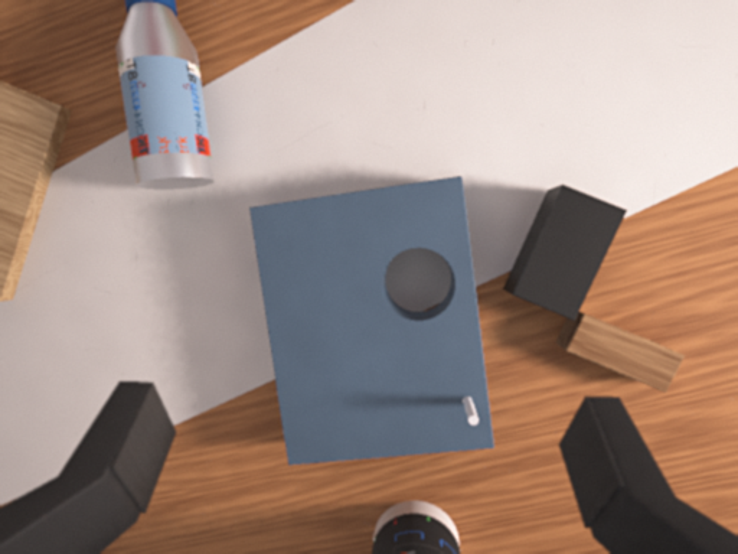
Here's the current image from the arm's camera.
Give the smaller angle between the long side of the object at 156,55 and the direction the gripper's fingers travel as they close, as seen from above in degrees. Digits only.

82

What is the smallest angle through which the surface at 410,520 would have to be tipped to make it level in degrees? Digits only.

90

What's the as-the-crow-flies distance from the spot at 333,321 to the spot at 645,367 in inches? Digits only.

7.7

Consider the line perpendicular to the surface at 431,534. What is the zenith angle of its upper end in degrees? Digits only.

90

